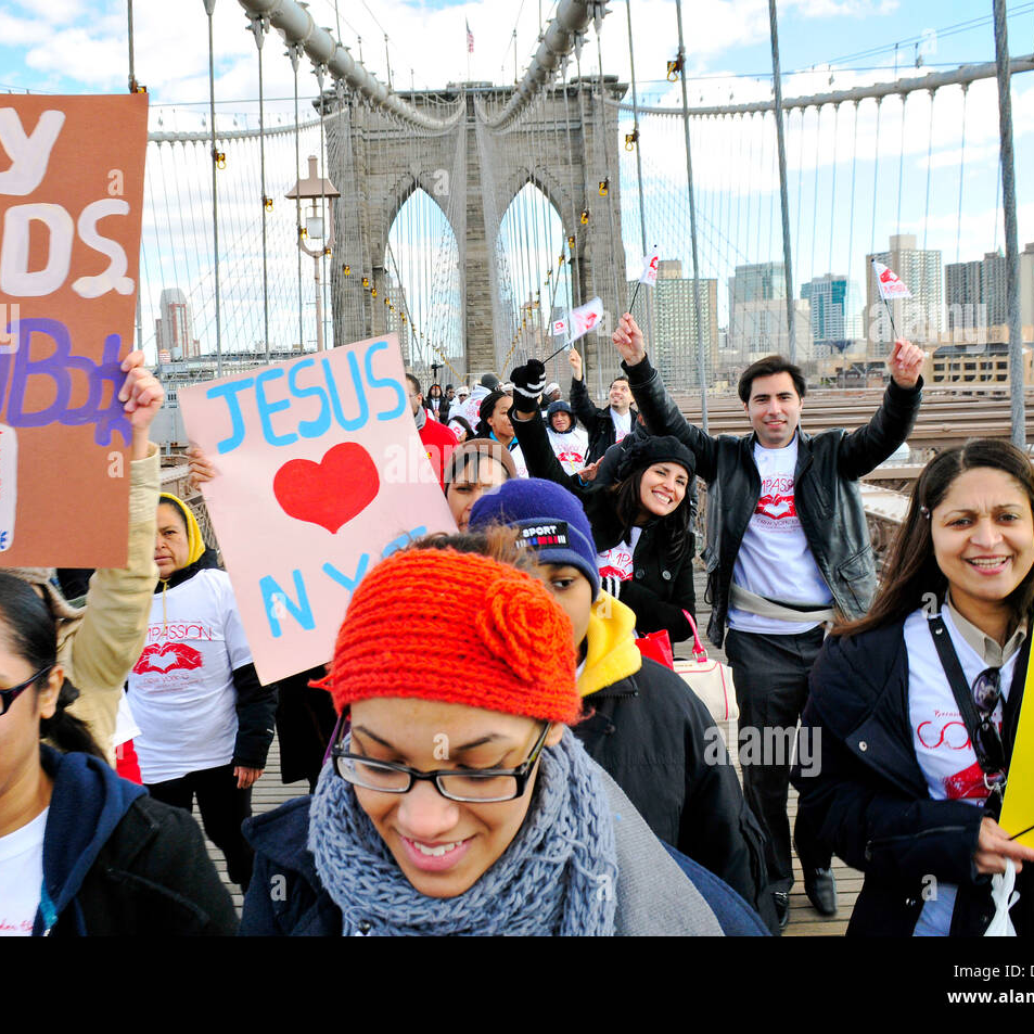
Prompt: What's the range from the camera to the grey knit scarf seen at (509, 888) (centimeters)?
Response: It's about 108.7 cm away.

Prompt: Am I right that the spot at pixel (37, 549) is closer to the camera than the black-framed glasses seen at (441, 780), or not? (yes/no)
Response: No.

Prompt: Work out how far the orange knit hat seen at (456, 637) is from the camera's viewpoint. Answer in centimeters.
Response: 106.7 cm, roughly.

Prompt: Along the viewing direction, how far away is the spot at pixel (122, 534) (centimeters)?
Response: Depth: 160.4 cm.

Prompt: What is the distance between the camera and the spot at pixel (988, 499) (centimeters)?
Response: Estimated at 153.0 cm.

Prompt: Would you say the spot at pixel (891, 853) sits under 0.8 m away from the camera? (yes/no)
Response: No.

